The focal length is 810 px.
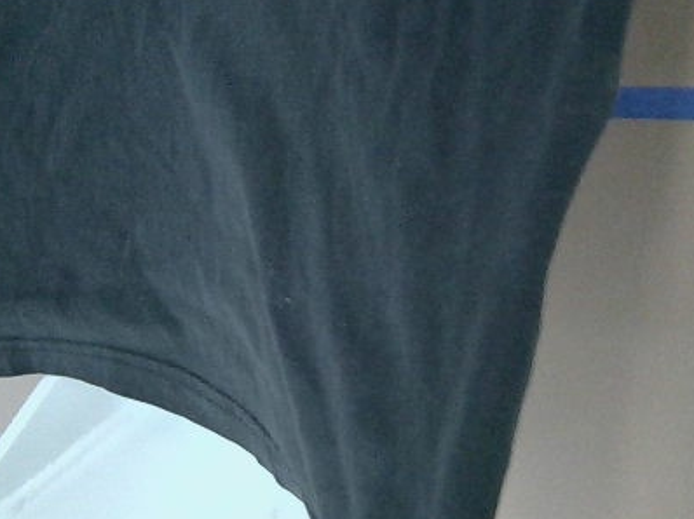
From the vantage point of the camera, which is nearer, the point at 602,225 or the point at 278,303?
the point at 278,303

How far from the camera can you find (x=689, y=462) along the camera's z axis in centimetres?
29.8

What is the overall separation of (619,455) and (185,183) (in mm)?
199

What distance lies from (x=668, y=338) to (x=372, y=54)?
0.142m

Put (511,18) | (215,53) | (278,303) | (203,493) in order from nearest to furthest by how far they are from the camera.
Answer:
(511,18), (278,303), (215,53), (203,493)

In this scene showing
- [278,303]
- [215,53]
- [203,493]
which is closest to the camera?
[278,303]

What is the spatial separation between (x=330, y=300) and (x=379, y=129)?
0.051 m

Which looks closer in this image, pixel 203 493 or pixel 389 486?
pixel 389 486

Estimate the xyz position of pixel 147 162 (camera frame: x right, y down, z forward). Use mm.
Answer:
(-77, -37, 312)

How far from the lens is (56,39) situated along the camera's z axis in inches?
12.76

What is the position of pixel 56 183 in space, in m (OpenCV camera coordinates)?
(-0.121, -0.032, 0.340)

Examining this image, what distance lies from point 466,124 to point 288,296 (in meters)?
0.073

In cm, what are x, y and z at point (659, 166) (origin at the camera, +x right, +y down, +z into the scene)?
(9.6, -2.9, 25.1)

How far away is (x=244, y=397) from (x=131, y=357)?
0.063 metres

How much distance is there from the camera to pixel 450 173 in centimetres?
22.4

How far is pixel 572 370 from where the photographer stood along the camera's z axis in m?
0.309

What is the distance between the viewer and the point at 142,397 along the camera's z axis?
0.320 m

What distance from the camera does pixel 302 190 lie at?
0.814ft

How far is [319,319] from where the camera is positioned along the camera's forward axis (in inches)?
9.14

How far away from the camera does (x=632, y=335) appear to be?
0.939ft

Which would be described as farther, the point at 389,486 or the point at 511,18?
the point at 511,18

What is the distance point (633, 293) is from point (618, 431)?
6.4cm

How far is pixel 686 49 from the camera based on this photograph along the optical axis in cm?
23.1
